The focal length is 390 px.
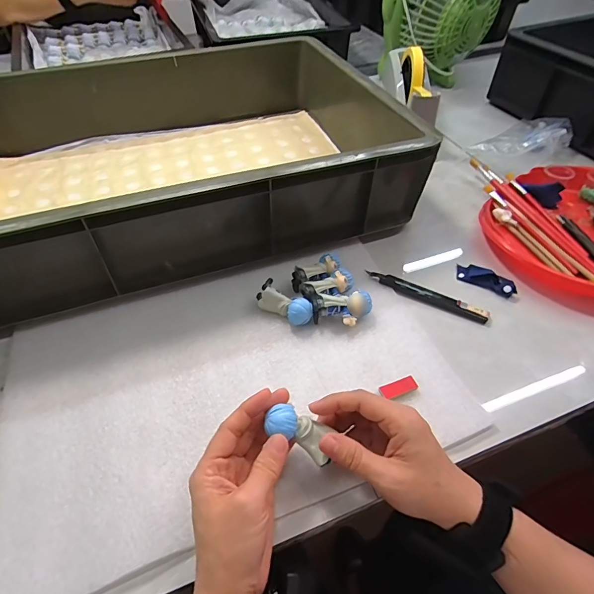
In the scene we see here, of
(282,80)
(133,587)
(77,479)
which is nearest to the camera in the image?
(133,587)

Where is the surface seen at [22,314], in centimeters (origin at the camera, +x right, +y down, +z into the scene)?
(-28.9, 1.8, 40.9)

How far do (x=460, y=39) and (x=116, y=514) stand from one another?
91.9 centimetres

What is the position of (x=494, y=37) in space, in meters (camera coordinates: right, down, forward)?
(0.501, -0.658, 0.990)

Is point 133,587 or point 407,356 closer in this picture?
point 133,587

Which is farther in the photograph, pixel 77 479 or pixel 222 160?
pixel 222 160

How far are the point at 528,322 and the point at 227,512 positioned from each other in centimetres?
35.5

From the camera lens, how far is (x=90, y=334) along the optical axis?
41.0cm

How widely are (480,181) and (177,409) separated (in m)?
0.539

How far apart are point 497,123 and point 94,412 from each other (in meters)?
0.790

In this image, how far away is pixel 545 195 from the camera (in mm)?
526

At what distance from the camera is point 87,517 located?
0.973 ft

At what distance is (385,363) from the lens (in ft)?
1.259

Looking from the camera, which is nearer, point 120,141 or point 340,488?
point 340,488

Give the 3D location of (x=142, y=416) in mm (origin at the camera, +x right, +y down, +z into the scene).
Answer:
(-138, 108, 350)

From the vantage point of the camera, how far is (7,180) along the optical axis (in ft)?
1.941

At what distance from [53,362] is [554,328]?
516 millimetres

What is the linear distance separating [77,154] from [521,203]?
0.685 metres

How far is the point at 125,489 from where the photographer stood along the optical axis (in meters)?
0.309

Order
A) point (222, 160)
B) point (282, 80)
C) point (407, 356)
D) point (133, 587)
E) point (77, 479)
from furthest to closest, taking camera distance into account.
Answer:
point (282, 80) > point (222, 160) > point (407, 356) > point (77, 479) > point (133, 587)

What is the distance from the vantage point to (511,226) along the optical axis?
1.672ft

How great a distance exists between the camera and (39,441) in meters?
0.334

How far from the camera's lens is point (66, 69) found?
24.20 inches
